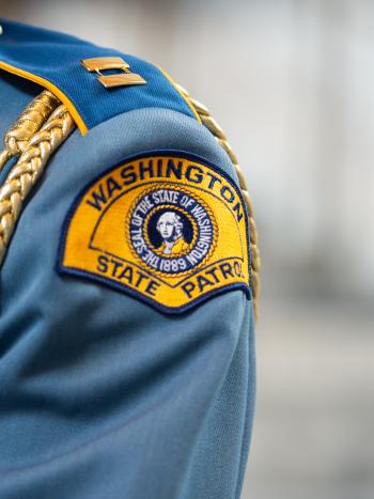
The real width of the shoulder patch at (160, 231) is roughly 0.09 m.
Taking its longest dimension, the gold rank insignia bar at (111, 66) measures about 0.04 m.
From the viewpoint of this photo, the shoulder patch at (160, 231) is 0.73 m away.
